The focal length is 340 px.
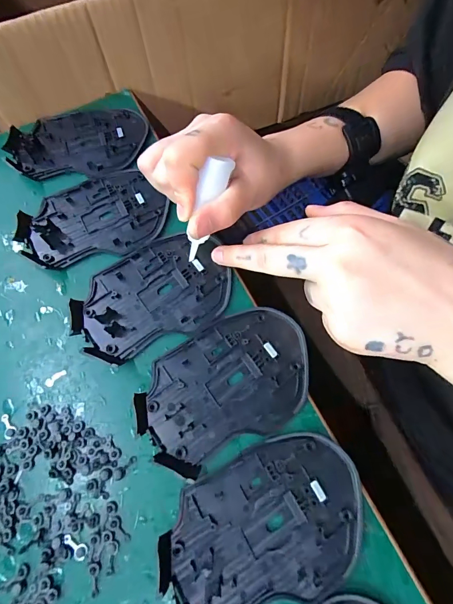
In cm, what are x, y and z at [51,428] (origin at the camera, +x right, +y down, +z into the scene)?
(-10.8, 7.4, 21.6)

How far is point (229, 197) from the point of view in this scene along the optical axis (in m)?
0.204

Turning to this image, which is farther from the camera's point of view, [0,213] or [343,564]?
[0,213]

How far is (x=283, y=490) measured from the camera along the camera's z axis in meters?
0.214

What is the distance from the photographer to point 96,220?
257 millimetres

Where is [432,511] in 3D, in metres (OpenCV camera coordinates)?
(0.189, 0.189, 0.357)

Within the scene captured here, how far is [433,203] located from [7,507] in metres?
0.342

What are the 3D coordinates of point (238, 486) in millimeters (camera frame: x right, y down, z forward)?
(6, 103, 215)

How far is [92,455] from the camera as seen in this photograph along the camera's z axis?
0.214 m

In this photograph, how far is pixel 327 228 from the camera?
0.628ft

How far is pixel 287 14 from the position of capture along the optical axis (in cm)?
29.8

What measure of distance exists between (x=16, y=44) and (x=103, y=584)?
0.366 m

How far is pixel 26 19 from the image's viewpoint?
22.5 centimetres

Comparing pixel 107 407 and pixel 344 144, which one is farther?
pixel 344 144

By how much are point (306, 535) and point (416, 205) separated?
9.26 inches

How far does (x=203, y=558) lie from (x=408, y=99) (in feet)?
1.250

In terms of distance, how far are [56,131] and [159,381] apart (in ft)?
0.769

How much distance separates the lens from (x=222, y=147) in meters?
0.201

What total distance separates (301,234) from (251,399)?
108 millimetres

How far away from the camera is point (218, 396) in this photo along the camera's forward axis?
0.227 m
